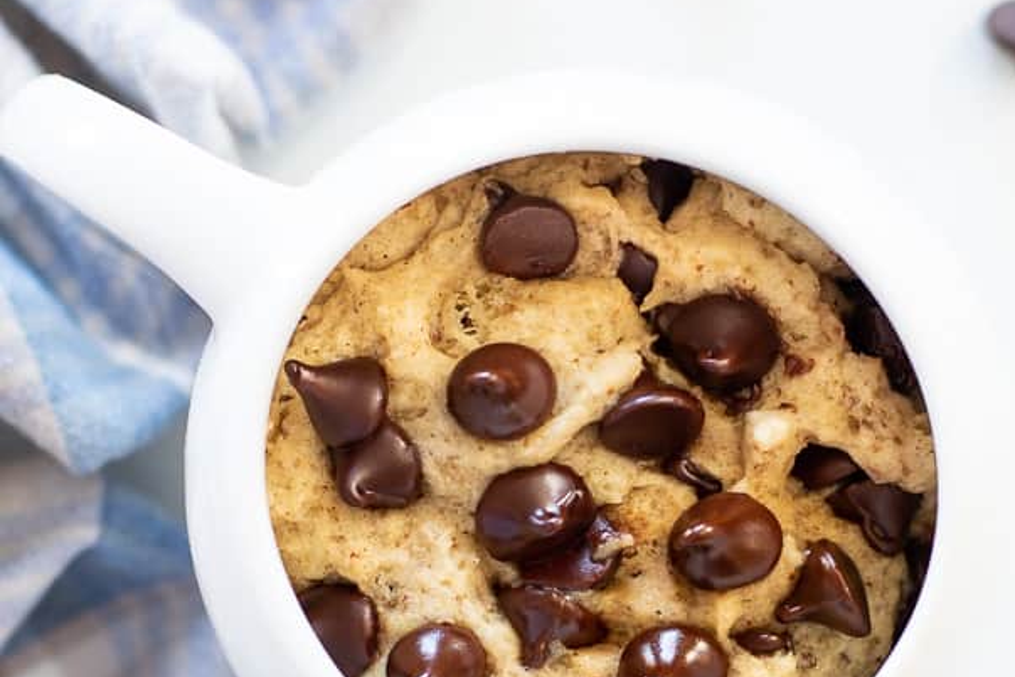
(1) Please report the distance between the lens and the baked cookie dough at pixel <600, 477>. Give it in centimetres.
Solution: 31.6 centimetres
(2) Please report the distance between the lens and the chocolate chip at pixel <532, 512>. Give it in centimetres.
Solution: 30.6 centimetres
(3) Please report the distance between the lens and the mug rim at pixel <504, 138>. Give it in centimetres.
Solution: 30.6 centimetres
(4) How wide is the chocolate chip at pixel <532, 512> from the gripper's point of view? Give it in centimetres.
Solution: 1.3 centimetres
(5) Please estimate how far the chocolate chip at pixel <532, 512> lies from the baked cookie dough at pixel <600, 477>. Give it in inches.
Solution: 0.5 inches
